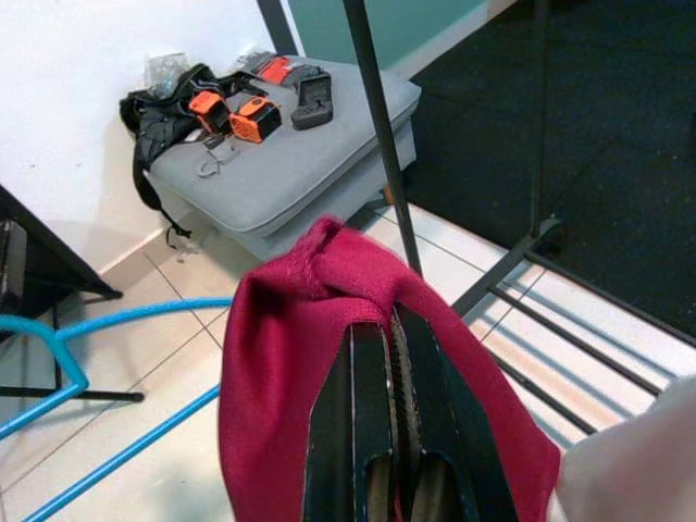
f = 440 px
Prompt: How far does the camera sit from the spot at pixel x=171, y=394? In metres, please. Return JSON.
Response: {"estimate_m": 0.929}

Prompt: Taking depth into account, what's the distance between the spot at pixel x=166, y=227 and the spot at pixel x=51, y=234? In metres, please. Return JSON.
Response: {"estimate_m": 0.262}

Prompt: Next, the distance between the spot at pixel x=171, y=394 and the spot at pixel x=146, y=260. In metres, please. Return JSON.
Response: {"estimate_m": 0.400}

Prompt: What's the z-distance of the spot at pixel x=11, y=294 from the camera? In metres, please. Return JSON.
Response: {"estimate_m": 0.769}

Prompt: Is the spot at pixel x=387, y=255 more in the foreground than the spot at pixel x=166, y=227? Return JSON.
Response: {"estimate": true}

